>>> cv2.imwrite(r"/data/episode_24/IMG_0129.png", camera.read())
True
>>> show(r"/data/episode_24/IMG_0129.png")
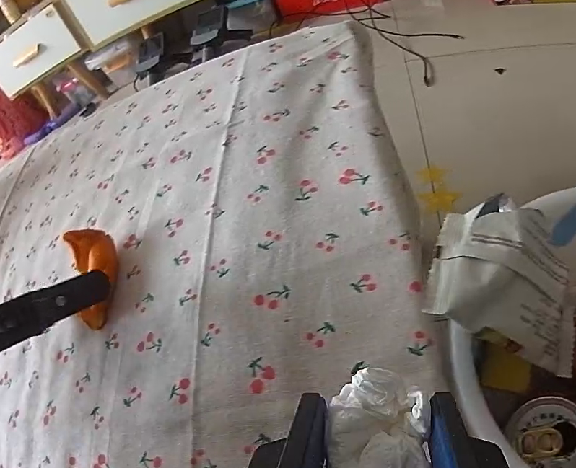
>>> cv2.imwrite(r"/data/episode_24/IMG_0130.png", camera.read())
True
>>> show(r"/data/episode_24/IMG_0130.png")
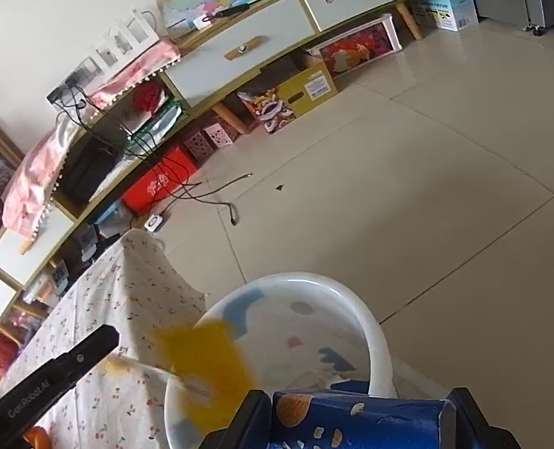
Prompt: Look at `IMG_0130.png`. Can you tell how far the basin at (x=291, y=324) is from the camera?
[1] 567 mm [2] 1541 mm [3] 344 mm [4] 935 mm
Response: 3

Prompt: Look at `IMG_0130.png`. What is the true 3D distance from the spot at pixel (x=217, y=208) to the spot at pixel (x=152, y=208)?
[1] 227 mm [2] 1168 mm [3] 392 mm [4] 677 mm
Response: 3

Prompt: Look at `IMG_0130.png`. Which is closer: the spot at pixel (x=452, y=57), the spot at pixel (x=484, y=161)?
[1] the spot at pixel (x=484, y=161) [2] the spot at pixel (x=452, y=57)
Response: 1

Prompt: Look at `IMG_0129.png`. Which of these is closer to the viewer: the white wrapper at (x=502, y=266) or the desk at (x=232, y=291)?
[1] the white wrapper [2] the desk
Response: 1

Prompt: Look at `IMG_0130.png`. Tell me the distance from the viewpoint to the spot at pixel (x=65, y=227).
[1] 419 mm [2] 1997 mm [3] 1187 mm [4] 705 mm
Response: 3

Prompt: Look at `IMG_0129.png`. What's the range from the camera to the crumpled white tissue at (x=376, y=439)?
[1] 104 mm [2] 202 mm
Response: 1

